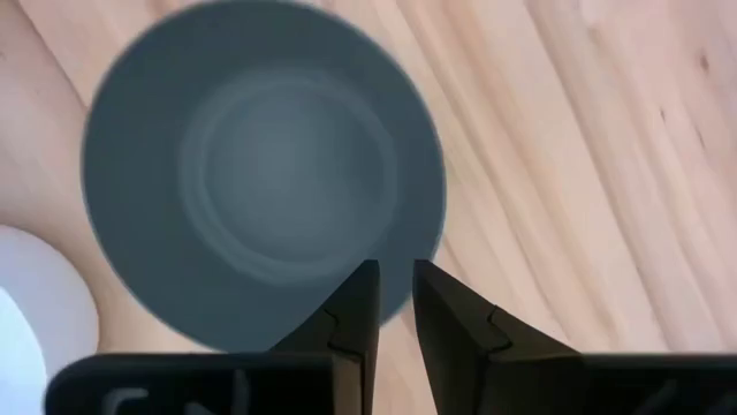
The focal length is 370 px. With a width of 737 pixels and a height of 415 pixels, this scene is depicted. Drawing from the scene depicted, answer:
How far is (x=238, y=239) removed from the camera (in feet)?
0.759

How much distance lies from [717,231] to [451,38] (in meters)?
0.192

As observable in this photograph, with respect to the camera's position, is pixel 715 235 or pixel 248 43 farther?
pixel 715 235

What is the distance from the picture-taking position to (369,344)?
0.065 m

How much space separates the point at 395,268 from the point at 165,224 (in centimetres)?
12.7

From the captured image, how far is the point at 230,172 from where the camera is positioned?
224 mm

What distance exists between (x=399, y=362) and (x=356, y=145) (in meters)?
0.150

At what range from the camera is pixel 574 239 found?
0.226 meters

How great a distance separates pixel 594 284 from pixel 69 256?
360 millimetres

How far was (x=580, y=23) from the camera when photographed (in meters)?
0.201

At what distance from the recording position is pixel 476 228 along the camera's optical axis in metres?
0.231

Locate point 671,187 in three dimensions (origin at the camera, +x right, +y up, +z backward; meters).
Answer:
(0.177, 0.013, -0.214)

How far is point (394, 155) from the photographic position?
21.0 cm

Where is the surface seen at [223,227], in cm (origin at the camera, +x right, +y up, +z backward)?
(-8.7, -1.0, -22.9)

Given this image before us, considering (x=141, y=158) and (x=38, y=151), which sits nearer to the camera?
(x=141, y=158)

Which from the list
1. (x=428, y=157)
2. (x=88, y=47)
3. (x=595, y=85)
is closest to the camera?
(x=428, y=157)

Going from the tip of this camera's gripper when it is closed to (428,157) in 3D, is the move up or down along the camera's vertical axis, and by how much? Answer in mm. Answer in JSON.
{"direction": "up", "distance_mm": 44}

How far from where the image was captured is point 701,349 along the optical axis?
23.2 centimetres

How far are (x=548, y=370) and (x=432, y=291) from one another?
0.136ft

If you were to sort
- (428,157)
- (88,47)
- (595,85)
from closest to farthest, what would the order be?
(428,157)
(595,85)
(88,47)

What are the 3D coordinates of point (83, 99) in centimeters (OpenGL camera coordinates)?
(-18.5, 7.3, -24.3)

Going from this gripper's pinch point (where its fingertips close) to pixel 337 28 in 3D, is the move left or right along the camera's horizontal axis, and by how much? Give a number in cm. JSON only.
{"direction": "left", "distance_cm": 2.3}

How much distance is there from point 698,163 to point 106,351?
1.370ft

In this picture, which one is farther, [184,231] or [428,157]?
[184,231]

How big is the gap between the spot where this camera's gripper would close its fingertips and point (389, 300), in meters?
0.081

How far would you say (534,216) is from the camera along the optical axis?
0.226 m

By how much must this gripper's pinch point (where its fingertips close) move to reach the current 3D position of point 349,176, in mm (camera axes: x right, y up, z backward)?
(-20, 38, -113)
